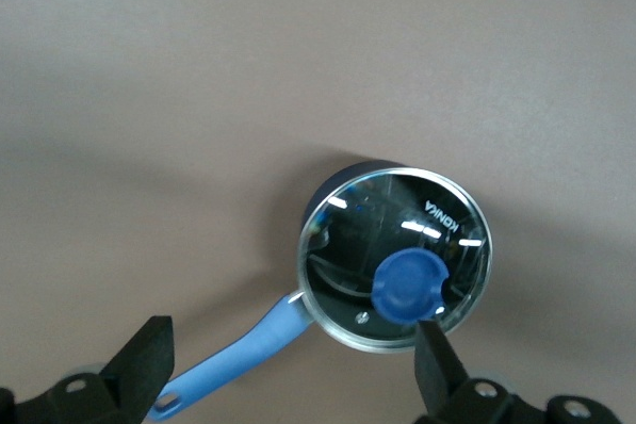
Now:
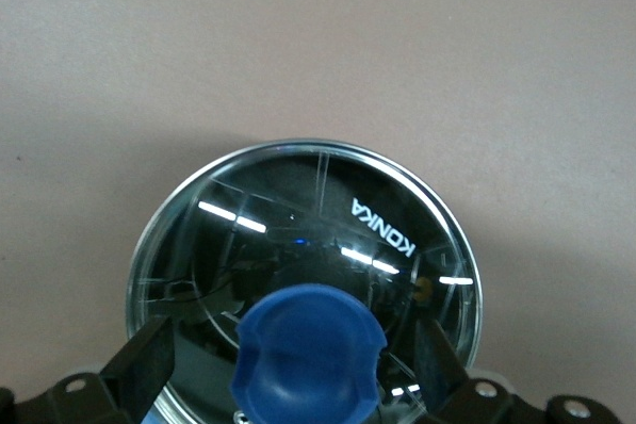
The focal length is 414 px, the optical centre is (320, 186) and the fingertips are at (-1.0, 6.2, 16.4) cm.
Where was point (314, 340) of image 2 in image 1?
[412, 274]
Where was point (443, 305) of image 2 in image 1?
[461, 257]
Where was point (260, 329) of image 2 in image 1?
[386, 271]
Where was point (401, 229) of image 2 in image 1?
[451, 217]
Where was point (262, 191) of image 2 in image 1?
[373, 196]
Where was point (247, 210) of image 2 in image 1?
[364, 207]
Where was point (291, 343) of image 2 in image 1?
[400, 277]
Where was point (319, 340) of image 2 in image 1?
[414, 275]
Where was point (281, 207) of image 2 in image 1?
[384, 205]
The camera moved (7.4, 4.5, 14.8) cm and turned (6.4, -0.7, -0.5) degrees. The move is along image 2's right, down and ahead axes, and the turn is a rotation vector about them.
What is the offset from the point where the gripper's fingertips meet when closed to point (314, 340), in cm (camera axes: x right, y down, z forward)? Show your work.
Match in image 1: (412, 274)
Lens distortion: small
Corrected for the turn = (412, 274) rotated by (-6.4, 0.7, 0.5) degrees = (419, 325)
Shift in x = 419 - 314 = 105 px
Pixels from centre = 419 - 320 = 99 px
Depth = (focal length * move right - pixels from centre * move ahead) / shift = (414 * 7.4 - 99 * 14.8) / 105 = (3063.6 - 1465.2) / 105 = 1598.4 / 105 = 15.2 cm
Right of the camera = (x - centre x) * depth / focal length = (314 - 320) * 15.2 / 414 = -0.2 cm
Down from the camera = (y - centre y) * depth / focal length = (340 - 186) * 15.2 / 414 = 5.7 cm
Offset = (right, down, depth) - fingertips = (-0.2, 5.7, 15.2) - (-1.0, 6.2, 16.4) = (0.8, -0.5, -1.2) cm
If I closed now, would that point be between the fingertips? yes
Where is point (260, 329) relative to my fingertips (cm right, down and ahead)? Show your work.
Match in image 1: (386, 271)
Lens distortion: small
Corrected for the turn = (386, 271) rotated by (-6.4, 0.7, 0.5) degrees = (392, 321)
Shift in x = 392 - 260 = 132 px
Pixels from centre = 392 - 320 = 72 px
Depth = (focal length * move right - pixels from centre * move ahead) / shift = (414 * 7.4 - 72 * 14.8) / 132 = (3063.6 - 1065.6) / 132 = 1998 / 132 = 15.1 cm
Right of the camera = (x - centre x) * depth / focal length = (260 - 320) * 15.1 / 414 = -2.2 cm
Down from the camera = (y - centre y) * depth / focal length = (329 - 186) * 15.1 / 414 = 5.2 cm
Offset = (right, down, depth) - fingertips = (-2.2, 5.2, 15.1) - (-1.0, 6.2, 16.4) = (-1.2, -1.0, -1.3) cm
If I closed now, would that point be between the fingertips? maybe
